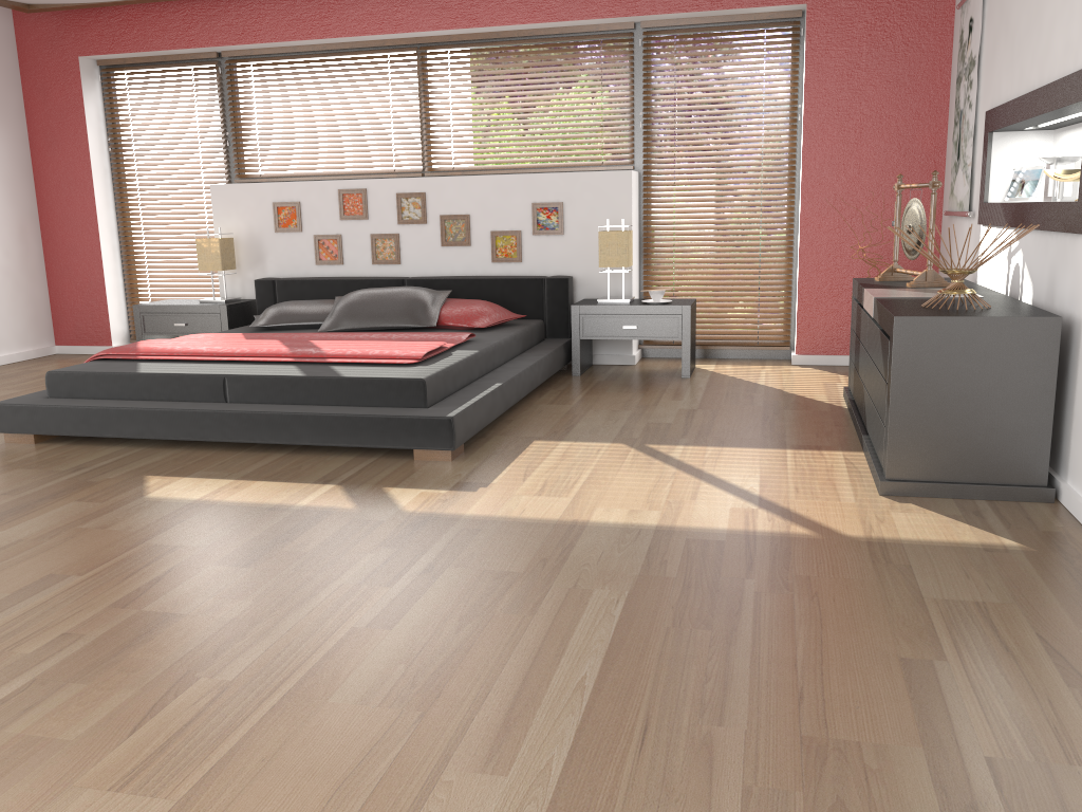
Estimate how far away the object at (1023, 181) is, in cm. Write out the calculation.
Edges: (1004, 199), (1042, 168)
Actual size ≈ 21.5 cm
Size in pixels = √((1042 - 1004)² + (199 - 168)²) = 49 px
Focal length ≈ 940 px
Depth = focal length · actual size / size in pixels = 940 · 21.5 / 49 = 412.4 cm
